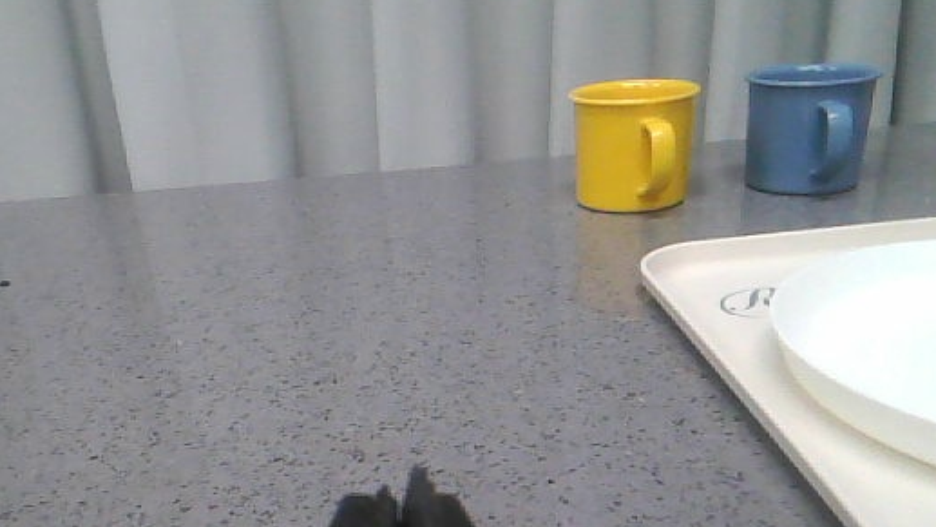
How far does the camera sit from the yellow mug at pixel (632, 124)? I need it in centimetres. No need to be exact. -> 52 centimetres from the camera.
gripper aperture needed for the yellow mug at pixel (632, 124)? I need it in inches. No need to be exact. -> 3 inches wide.
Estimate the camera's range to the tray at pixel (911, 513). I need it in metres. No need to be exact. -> The tray at pixel (911, 513) sits about 0.25 metres away.
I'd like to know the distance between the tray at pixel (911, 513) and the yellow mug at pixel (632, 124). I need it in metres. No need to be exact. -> Around 0.33 metres.
